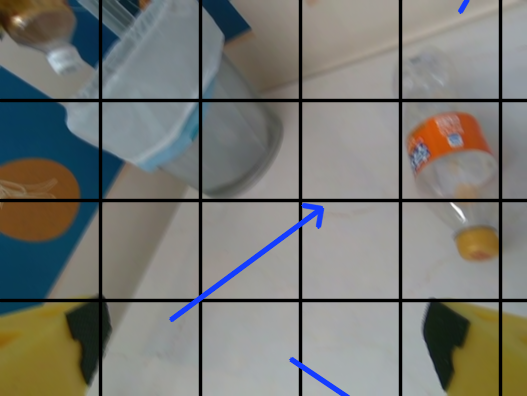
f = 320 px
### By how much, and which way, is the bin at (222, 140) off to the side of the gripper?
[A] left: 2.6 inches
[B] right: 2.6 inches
A

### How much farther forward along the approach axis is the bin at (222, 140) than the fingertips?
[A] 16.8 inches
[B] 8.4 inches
A

